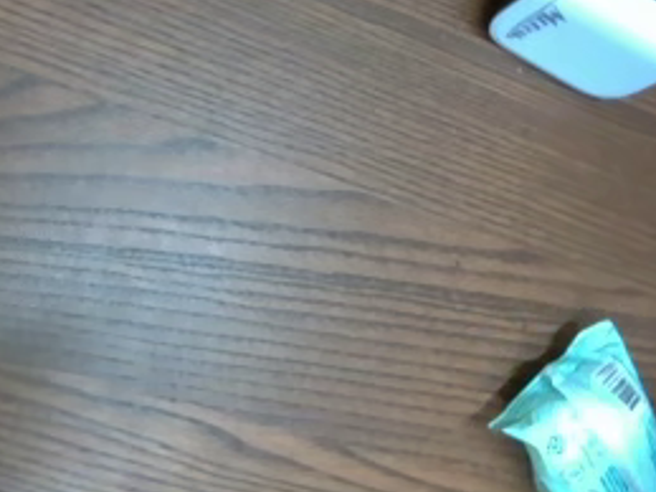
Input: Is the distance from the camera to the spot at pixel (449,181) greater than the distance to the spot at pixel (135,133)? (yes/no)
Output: Yes.
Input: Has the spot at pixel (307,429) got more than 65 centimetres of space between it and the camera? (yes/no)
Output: No.
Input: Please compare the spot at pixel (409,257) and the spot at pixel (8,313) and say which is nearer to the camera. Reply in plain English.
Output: The spot at pixel (8,313).
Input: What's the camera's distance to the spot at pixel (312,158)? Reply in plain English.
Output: Looks like 39.9 centimetres.
